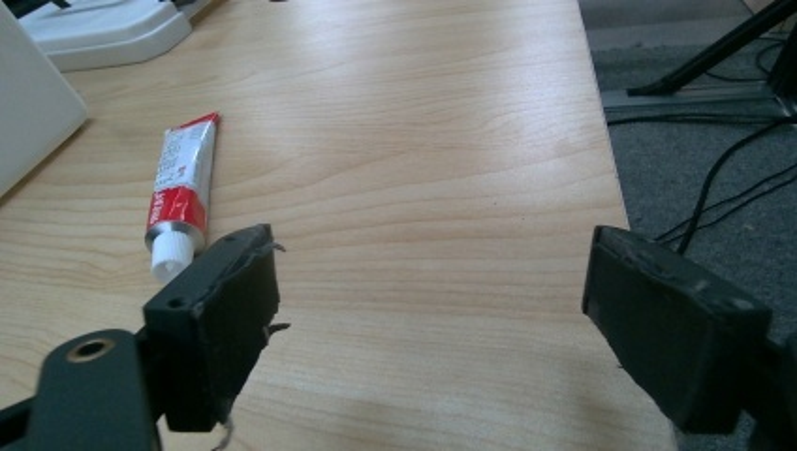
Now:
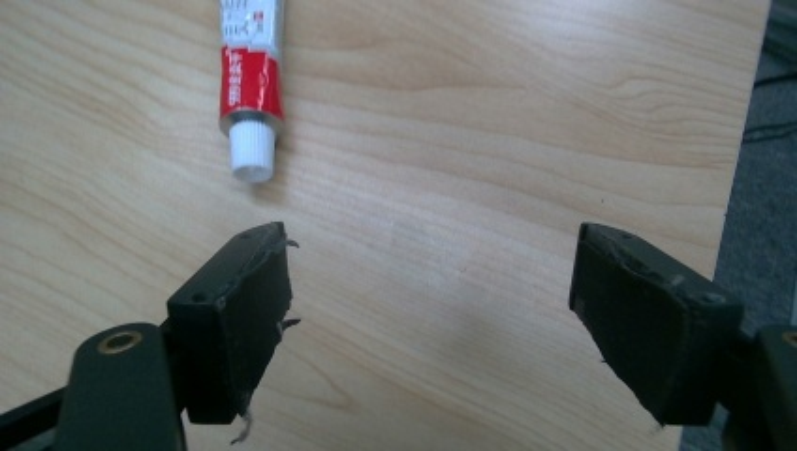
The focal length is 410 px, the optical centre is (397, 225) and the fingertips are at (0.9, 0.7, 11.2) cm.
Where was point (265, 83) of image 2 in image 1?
[182, 204]
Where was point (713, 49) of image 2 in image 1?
[554, 80]
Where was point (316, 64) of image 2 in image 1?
[236, 192]
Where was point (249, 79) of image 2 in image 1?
[168, 204]
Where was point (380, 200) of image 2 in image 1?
[293, 267]
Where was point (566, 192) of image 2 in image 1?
[459, 209]
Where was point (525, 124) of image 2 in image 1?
[411, 174]
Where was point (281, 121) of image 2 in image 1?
[200, 231]
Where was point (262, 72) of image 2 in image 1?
[180, 197]
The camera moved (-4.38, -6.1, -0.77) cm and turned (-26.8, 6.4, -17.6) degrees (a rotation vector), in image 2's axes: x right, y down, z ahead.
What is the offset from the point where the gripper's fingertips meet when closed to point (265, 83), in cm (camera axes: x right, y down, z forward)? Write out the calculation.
In image 1: (182, 204)
Lens distortion: small
Without the rotation = (182, 204) rotated by (26.8, -6.4, 17.6) degrees = (123, -115)
Disparity in y = -115 - 83 = -198 px
Pixels from centre = -115 - 225 = -340 px
Depth = (focal length * move down - pixels from centre * move ahead) / disparity = (410 * (-6.1) - (-340) * (-0.77)) / (-198) = (-2501 - 261.8) / (-198) = -2762.8 / (-198) = 14.0 cm
Right of the camera = (x - centre x) * depth / focal length = (265 - 397) * 14.0 / 410 = -4.5 cm
Down from the camera = (y - centre y) * depth / focal length = (83 - 225) * 14.0 / 410 = -4.8 cm
Offset = (right, down, depth) - fingertips = (-4.5, -4.8, 14.0) - (0.9, 0.7, 11.2) = (-5.4, -5.5, 2.8) cm
Between the fingers? no
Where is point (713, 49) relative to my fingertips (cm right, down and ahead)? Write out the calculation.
In image 1: (554, 80)
Lens distortion: small
Without the rotation = (554, 80) rotated by (26.8, -6.4, 17.6) degrees = (621, -110)
Disparity in y = -110 - 49 = -159 px
Pixels from centre = -110 - 225 = -335 px
Depth = (focal length * move down - pixels from centre * move ahead) / disparity = (410 * (-6.1) - (-335) * (-0.77)) / (-159) = (-2501 - 257.95) / (-159) = -2758.95 / (-159) = 17.4 cm
Right of the camera = (x - centre x) * depth / focal length = (713 - 397) * 17.4 / 410 = 13.4 cm
Down from the camera = (y - centre y) * depth / focal length = (49 - 225) * 17.4 / 410 = -7.5 cm
Offset = (right, down, depth) - fingertips = (13.4, -7.5, 17.4) - (0.9, 0.7, 11.2) = (12.5, -8.2, 6.2) cm
Between the fingers? no
